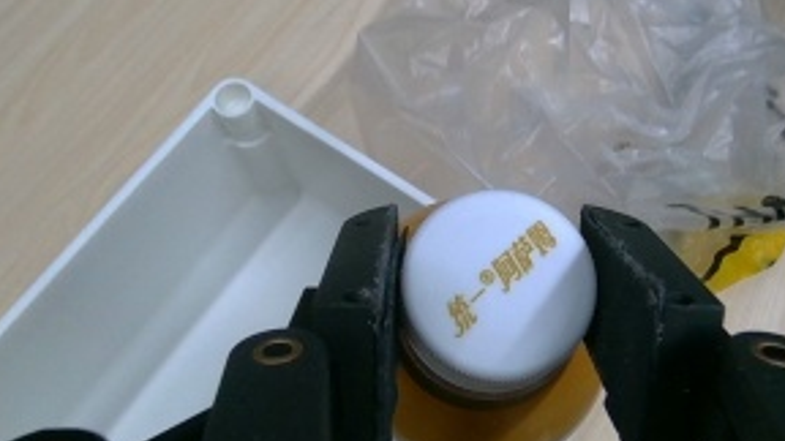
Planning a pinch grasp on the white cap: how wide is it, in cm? 3.0 centimeters
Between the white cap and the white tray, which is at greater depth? the white tray
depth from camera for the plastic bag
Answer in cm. 26.7 centimeters
